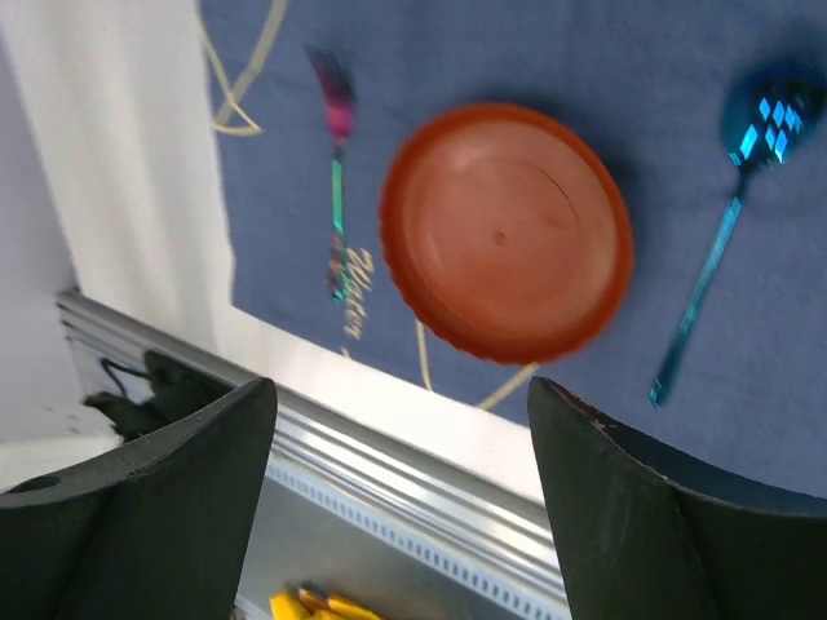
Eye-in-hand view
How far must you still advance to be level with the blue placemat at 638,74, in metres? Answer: 0.184
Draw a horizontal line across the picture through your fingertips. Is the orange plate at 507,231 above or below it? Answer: Above.
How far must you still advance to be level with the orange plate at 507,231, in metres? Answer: 0.177
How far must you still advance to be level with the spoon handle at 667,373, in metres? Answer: 0.097
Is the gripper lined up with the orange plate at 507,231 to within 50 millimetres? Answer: No.
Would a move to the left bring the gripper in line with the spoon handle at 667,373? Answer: No.
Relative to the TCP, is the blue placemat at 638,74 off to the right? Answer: Yes.
